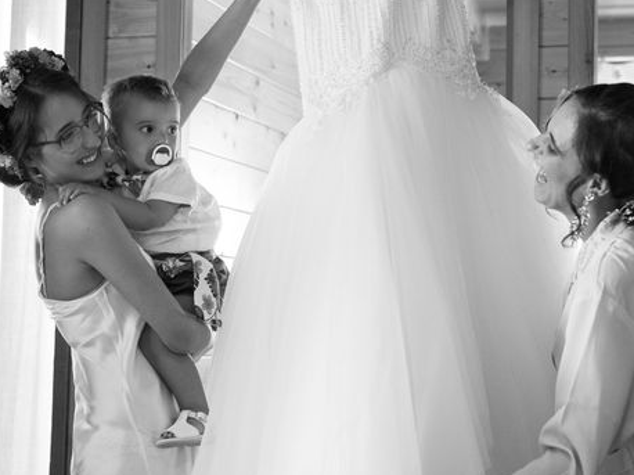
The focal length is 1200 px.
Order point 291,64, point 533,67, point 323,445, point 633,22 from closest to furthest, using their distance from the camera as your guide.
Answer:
point 323,445
point 533,67
point 291,64
point 633,22

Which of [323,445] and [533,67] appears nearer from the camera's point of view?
[323,445]

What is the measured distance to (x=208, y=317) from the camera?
2.19 meters

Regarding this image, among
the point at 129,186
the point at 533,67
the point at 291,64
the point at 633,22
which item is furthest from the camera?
the point at 633,22

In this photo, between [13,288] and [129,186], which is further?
[13,288]

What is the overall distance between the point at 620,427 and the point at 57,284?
96 cm

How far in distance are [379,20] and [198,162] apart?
1.87m

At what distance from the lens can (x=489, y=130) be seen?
194 centimetres

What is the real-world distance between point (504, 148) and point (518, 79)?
149 cm

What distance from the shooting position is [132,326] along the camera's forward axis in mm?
2044

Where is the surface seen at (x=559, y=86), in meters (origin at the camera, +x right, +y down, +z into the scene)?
(0.69, -0.43, 3.36)

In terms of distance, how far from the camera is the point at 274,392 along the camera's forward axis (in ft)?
5.46

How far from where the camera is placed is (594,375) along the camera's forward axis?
1.55 m

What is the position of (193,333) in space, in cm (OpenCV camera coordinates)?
(-21, 16, 204)

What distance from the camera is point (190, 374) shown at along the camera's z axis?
2105 mm

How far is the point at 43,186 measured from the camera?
6.82 ft

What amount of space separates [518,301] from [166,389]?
2.16ft

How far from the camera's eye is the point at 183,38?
3.49 m

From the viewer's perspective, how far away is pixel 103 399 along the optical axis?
2043 mm

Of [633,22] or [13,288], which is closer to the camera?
[13,288]

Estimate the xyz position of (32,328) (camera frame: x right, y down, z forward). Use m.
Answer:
(-0.83, 0.27, 3.50)

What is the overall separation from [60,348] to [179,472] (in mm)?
1494

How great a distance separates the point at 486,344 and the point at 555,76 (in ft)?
5.85
